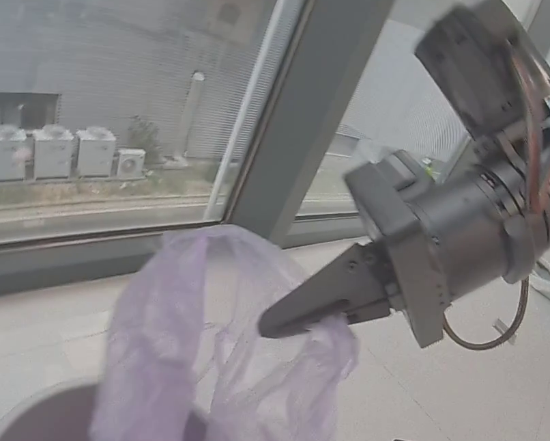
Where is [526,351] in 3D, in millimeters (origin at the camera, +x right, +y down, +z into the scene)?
(1047, 486, 1251)

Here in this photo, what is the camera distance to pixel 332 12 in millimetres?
690

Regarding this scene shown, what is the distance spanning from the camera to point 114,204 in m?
0.718

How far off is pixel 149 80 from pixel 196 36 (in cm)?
12.4

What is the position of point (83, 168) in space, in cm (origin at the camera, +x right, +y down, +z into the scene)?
(-36.5, -11.0, 62.6)

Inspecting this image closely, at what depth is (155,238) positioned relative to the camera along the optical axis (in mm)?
794

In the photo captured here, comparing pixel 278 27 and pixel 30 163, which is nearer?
pixel 30 163

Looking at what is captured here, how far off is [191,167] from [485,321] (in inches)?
49.42

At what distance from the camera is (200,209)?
886 millimetres

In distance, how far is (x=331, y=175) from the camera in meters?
1.197

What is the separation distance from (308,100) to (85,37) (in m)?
0.449

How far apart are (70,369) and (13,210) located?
324 mm

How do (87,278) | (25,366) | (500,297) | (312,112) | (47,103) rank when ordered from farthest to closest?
(500,297) > (312,112) > (87,278) > (47,103) > (25,366)

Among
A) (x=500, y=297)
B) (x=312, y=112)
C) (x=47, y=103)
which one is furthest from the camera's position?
(x=500, y=297)

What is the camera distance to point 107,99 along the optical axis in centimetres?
58.9

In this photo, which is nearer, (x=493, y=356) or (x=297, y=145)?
(x=297, y=145)

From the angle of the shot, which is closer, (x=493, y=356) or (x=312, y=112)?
(x=312, y=112)

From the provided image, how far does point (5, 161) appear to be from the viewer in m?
0.511

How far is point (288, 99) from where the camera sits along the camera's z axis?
2.591 ft

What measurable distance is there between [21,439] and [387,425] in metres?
0.686

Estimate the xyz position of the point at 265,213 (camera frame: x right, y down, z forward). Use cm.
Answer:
(-2.3, -1.7, 86.6)

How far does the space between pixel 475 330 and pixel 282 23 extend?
1171mm

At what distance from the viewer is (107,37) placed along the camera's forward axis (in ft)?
1.736
